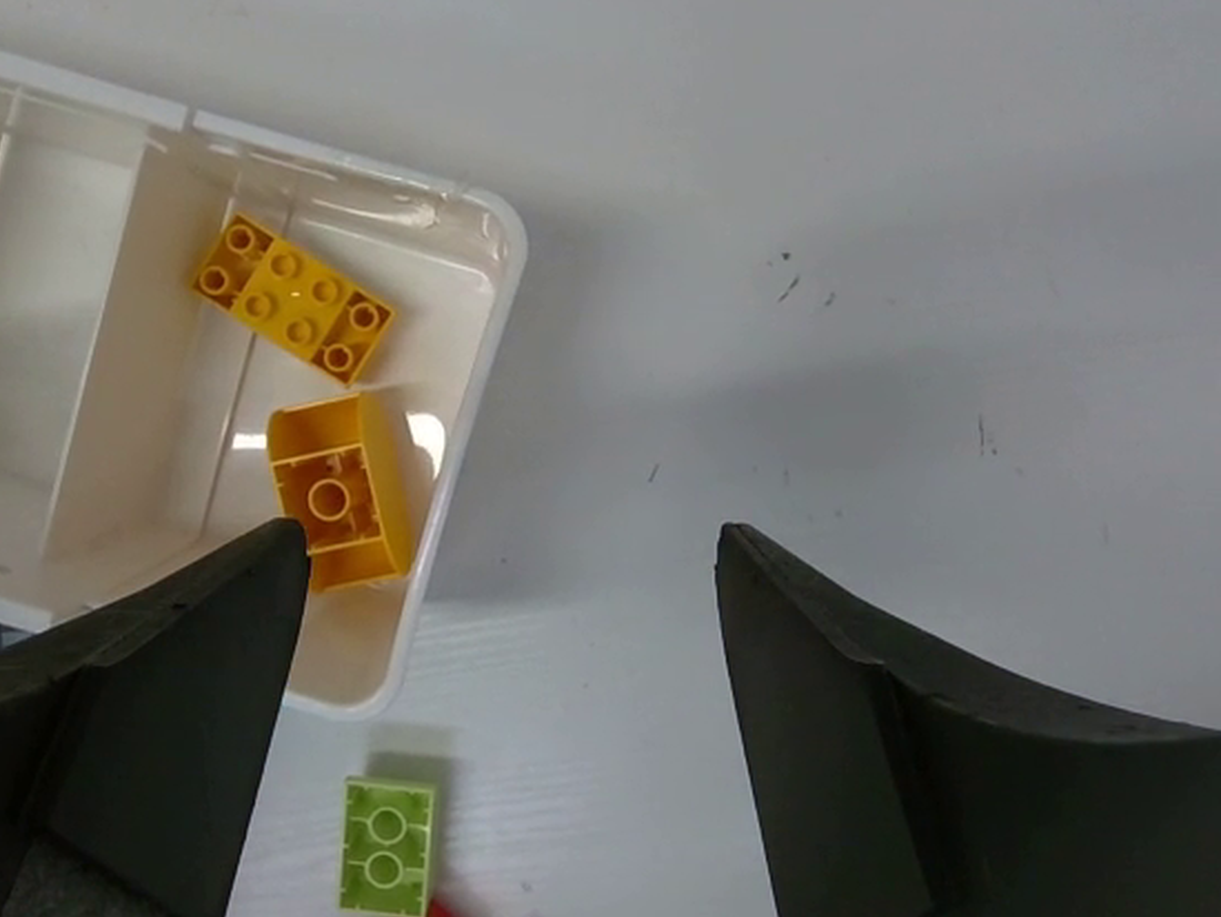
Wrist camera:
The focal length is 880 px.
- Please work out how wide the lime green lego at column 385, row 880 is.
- 1.2 in or so.
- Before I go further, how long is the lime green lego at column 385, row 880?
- It's about 1.8 in long.
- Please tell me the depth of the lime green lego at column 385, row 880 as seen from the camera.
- Maybe 11.9 in.
